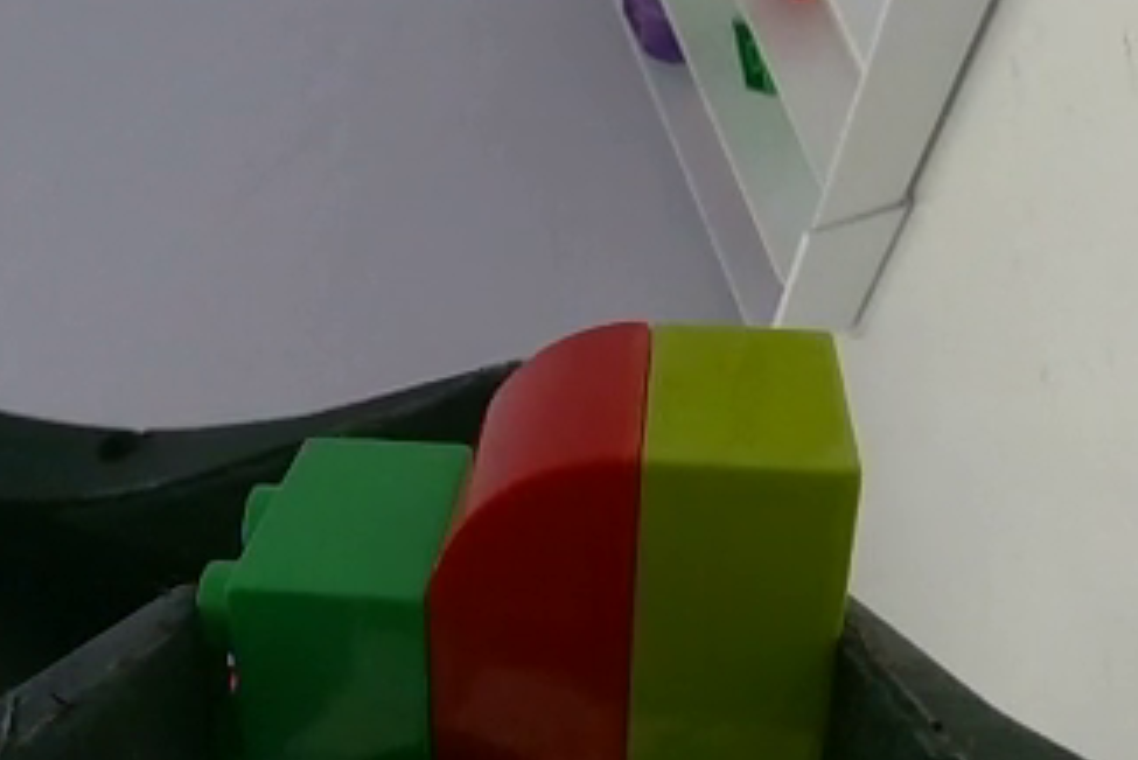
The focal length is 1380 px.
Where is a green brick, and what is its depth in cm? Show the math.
Pixel: (751, 495)
Edge pixels: (637, 650), (832, 664)
Apparent size = √((832 − 637)² + (664 − 650)²) = 196 px
Physical size ≈ 1.8 cm
Depth = focal length × physical size ÷ apparent size = 1380 × 1.8 ÷ 196 = 12.7 cm
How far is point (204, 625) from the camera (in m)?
0.134
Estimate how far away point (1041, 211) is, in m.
0.430
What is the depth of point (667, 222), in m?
0.775
